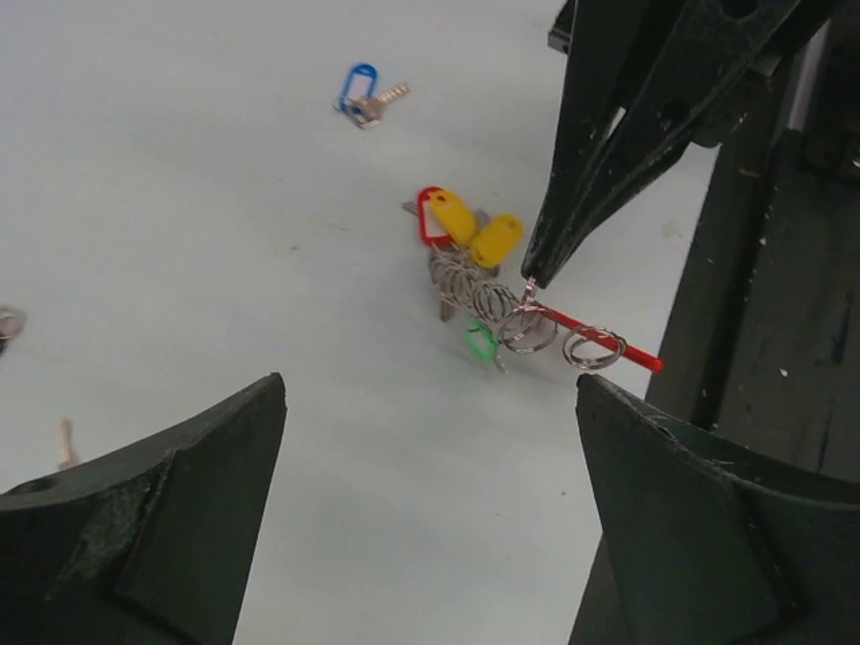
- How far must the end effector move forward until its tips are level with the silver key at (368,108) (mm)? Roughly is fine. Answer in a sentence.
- Measured along the approach axis, the fingertips are short of the silver key at (368,108) by 299 millimetres.
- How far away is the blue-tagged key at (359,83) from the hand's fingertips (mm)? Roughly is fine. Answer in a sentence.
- The blue-tagged key at (359,83) sits 334 millimetres from the gripper's fingertips.
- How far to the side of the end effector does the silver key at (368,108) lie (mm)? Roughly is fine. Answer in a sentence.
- The side offset from the fingertips to the silver key at (368,108) works out to 47 millimetres left.
